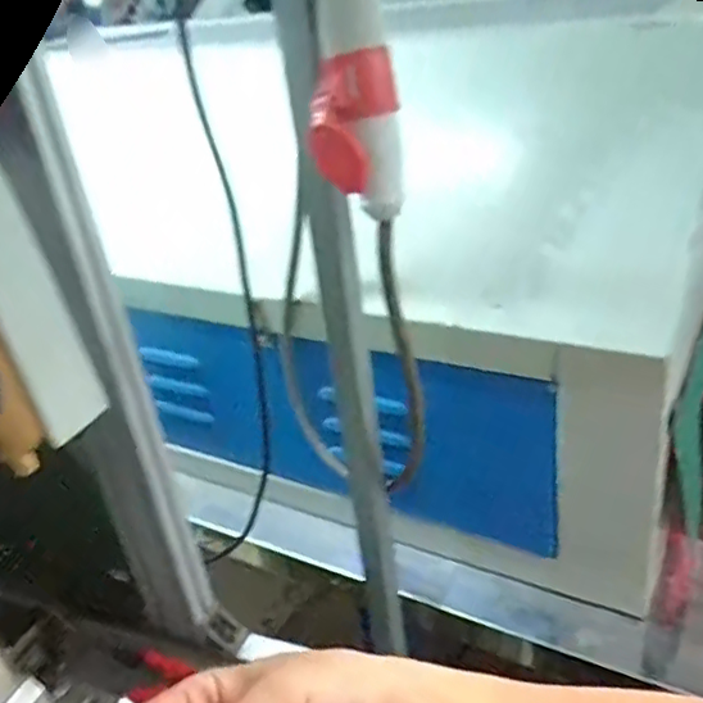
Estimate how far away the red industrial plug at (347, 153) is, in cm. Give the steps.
Edge pixels: (368, 47), (375, 219)
Actual span ≈ 13.2 cm
Apparent span = sqrt((375 - 368)^2 + (219 - 47)^2) = 172 px
Focal length ≈ 720 px
Depth = focal length * actual span / apparent span = 720 * 13.2 / 172 = 55.3 cm
